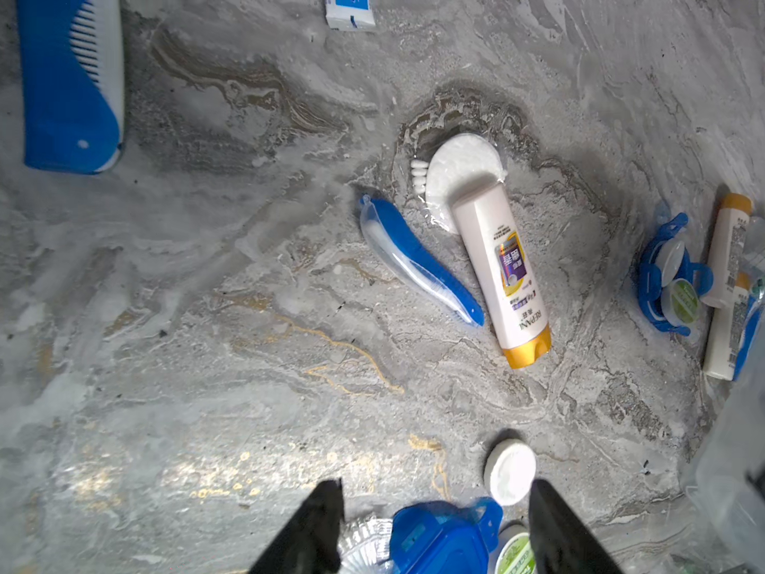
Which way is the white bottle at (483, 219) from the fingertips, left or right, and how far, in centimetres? Should be 3 centimetres right.
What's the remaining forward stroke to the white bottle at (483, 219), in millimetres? 157 millimetres from the fingertips.
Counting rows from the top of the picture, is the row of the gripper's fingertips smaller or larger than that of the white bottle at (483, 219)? The row number is larger for the gripper's fingertips.
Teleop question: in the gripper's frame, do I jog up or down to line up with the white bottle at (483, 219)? Shift up.
